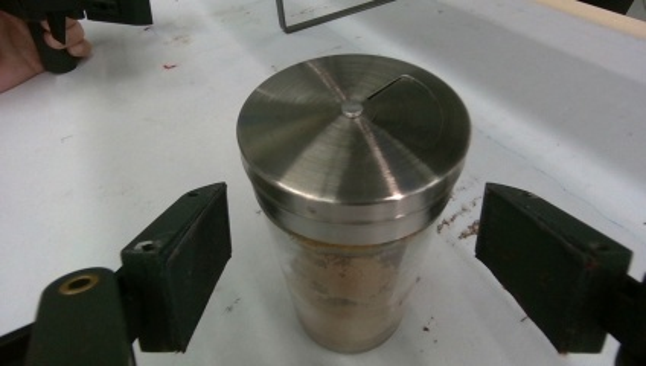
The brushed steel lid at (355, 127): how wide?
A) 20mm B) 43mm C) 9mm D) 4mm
B
